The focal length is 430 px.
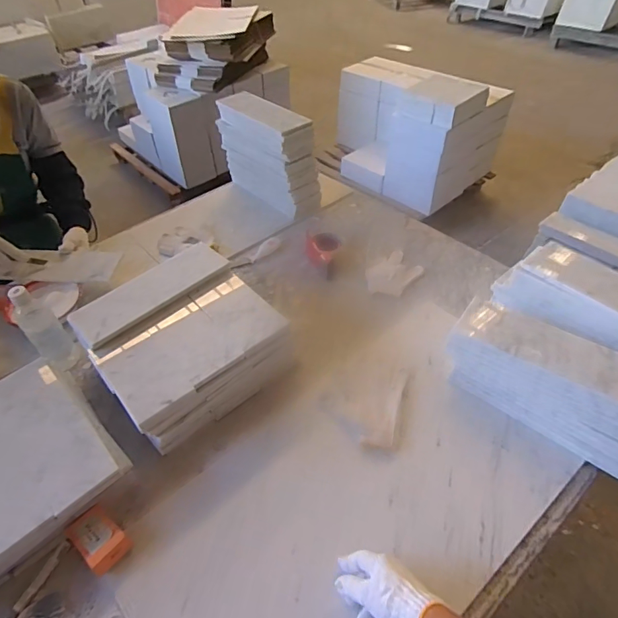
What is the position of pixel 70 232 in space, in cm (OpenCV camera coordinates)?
(-62.0, -19.6, 109.9)

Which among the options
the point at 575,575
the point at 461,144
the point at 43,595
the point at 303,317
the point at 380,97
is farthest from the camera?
the point at 380,97

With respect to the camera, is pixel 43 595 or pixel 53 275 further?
pixel 53 275

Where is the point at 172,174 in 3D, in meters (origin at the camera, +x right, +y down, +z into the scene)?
(-0.852, -0.835, 2.695)

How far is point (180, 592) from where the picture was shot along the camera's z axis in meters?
0.591

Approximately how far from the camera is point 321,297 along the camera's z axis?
1.028m

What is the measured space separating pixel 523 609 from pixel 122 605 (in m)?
1.177

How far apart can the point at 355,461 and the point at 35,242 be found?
40.82 inches

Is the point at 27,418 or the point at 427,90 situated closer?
the point at 27,418

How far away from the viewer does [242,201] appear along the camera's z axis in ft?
4.149

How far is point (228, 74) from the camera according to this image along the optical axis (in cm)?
241.3

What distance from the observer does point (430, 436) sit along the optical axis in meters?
0.756

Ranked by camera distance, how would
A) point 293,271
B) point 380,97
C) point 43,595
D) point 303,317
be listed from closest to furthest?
point 43,595
point 303,317
point 293,271
point 380,97

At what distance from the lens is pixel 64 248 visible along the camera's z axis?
1042 mm

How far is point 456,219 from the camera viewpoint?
2322mm

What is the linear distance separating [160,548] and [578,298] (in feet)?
2.674

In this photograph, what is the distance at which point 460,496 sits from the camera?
2.272 feet

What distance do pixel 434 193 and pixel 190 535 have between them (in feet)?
6.902

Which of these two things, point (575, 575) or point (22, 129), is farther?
point (575, 575)

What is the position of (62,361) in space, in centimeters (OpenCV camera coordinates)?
(-51.4, 11.1, 87.0)

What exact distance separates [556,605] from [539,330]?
39.55 inches

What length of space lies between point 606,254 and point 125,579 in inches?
68.35

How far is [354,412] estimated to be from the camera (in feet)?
2.569
